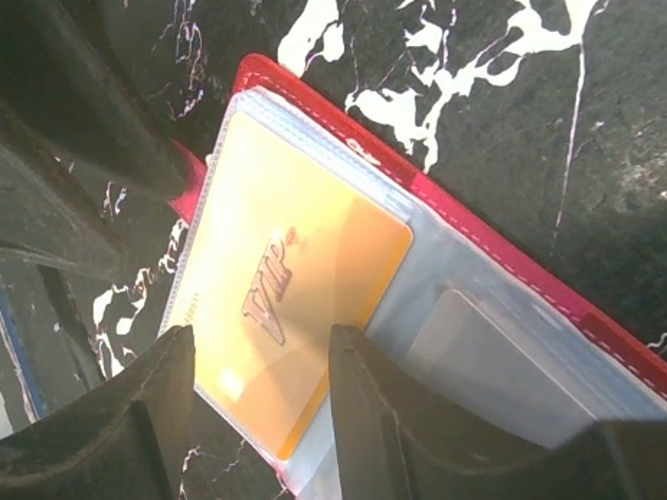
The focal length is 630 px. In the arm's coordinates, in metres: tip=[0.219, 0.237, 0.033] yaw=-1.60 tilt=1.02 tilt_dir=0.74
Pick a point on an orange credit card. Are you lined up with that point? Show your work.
Orange credit card: pixel (291, 280)
Spot straight below the gripper: (304, 323)
Offset right in the image ≈ -0.004 m
Offset up in the image ≈ 0.010 m
Image right, in the arm's axes = (cos(yaw), sin(yaw)) = (cos(-1.60), sin(-1.60)) = (-0.029, -1.000)
Image up, in the arm's axes = (-sin(yaw), cos(yaw)) = (1.000, -0.029)
Move = offset right × image right + offset up × image up = -0.004 × (-0.029, -1.000) + 0.010 × (1.000, -0.029) = (0.010, 0.004) m
Target = tip + move = (0.219, 0.237) + (0.010, 0.004) = (0.229, 0.241) m
Length of the move = √(0.010² + 0.004²) = 0.011 m
Lined up (within 0.02 m)? 0.011 < 0.02, so yes
